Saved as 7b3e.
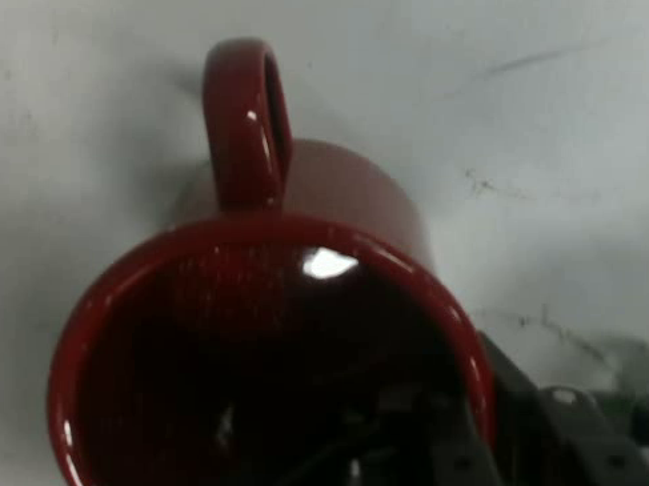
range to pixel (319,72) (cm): 25.1
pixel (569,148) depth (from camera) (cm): 25.1
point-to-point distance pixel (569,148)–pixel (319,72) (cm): 8.2
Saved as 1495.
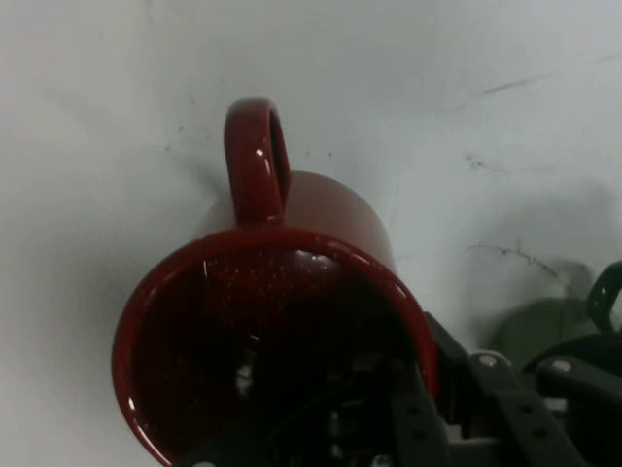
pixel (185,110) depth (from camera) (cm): 32.3
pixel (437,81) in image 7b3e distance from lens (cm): 24.9
